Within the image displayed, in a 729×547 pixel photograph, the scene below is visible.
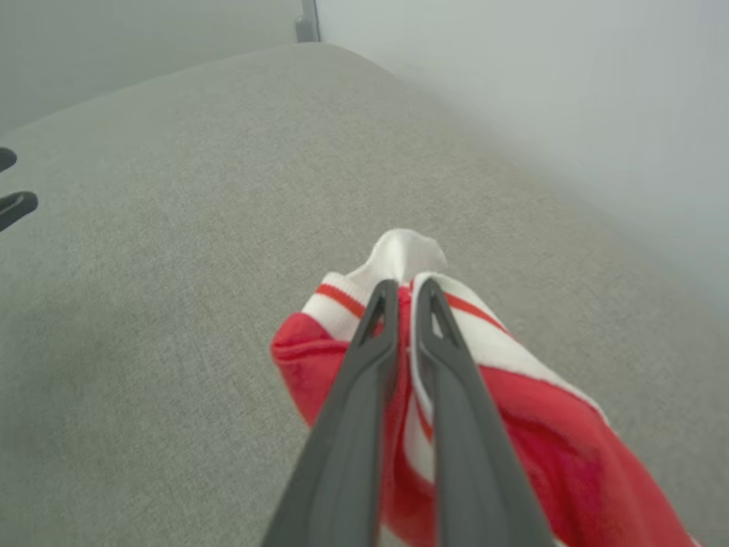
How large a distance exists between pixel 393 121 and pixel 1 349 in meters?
0.40

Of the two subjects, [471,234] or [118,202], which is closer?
[471,234]

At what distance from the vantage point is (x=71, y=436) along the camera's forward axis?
24.5cm

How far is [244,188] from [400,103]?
0.755ft

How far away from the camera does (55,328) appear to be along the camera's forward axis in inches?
11.37

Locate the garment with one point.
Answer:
[511,396]

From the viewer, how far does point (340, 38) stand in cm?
87.7

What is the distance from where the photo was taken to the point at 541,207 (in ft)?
1.12

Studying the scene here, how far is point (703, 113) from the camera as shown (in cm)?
33.5

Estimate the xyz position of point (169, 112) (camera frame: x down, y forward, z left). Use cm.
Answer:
(-18.7, 44.5, 22.4)

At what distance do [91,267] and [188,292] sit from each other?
0.09 m

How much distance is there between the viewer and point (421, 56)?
663 mm

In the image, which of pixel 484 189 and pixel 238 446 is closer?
pixel 238 446

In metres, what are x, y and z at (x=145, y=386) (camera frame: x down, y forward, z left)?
(0.073, 0.253, 0.141)

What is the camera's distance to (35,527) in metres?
0.22

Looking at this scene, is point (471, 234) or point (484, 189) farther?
point (484, 189)

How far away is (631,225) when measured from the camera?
457mm

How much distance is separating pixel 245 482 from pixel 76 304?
0.643 ft
